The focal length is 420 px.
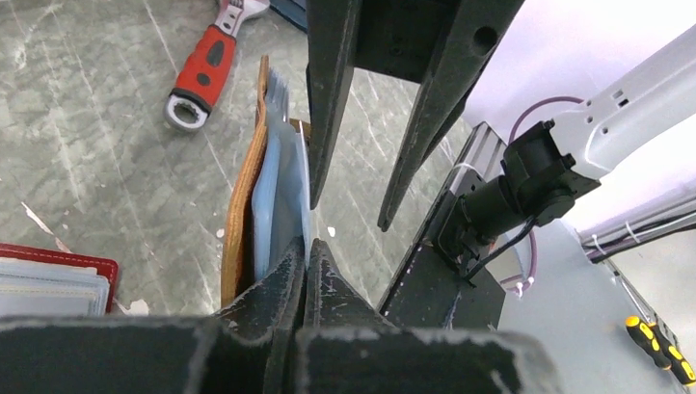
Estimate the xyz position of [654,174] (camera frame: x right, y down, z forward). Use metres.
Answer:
(0.498, -0.036, 0.694)

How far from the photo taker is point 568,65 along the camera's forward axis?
2.183 feet

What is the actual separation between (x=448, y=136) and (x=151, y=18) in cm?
42.9

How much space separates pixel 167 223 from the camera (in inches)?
10.77

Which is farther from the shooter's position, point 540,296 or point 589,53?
point 589,53

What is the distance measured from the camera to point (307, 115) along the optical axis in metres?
0.435

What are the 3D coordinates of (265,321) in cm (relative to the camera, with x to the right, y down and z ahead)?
(-1.5, 2.3, 7.6)

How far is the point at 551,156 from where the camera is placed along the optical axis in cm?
42.2

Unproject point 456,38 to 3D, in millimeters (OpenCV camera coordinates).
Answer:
(36, -53, 140)

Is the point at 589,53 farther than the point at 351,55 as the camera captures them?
Yes

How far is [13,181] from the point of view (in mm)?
226

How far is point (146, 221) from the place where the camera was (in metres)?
0.265

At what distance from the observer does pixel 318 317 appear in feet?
0.262

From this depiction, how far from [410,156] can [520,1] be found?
2.41 inches

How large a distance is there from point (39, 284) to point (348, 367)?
0.735 ft

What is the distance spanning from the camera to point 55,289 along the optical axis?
0.197 m

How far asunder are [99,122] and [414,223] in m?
0.315

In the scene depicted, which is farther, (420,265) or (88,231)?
(420,265)

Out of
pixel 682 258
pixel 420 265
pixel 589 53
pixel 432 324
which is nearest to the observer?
pixel 432 324

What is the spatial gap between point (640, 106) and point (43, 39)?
47.7cm

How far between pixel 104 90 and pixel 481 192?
40.0cm

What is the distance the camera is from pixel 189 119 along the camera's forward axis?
32.8cm

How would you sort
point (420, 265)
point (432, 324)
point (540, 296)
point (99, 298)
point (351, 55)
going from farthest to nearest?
1. point (540, 296)
2. point (420, 265)
3. point (432, 324)
4. point (99, 298)
5. point (351, 55)
